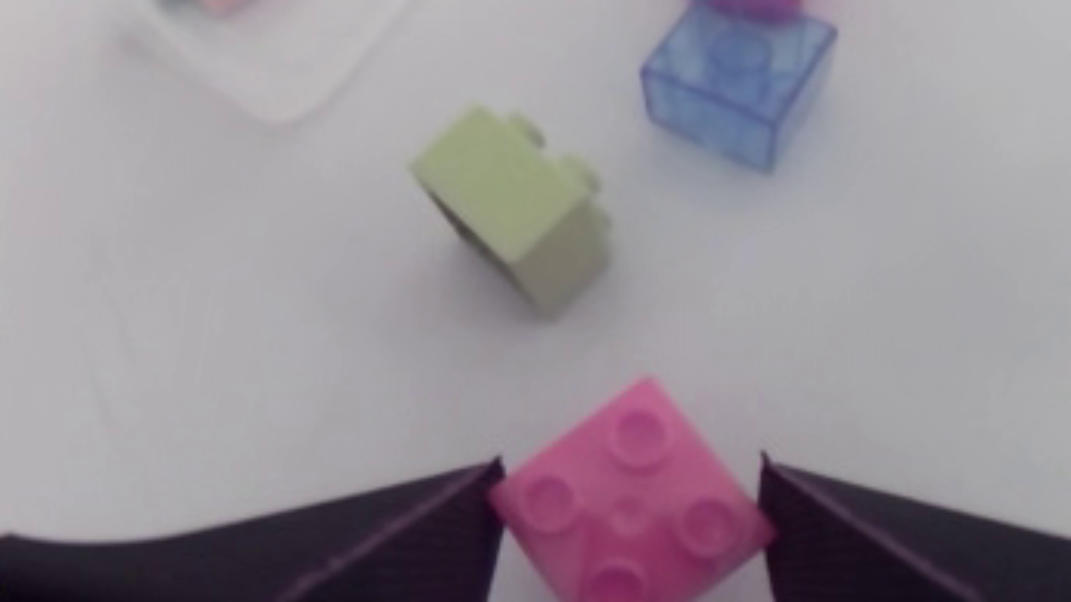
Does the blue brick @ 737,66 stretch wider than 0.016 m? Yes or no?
Yes.
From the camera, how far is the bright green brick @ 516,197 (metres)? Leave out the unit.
0.121
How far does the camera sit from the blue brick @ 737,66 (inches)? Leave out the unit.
5.4
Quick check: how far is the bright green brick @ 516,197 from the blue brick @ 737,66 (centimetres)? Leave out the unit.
5.4
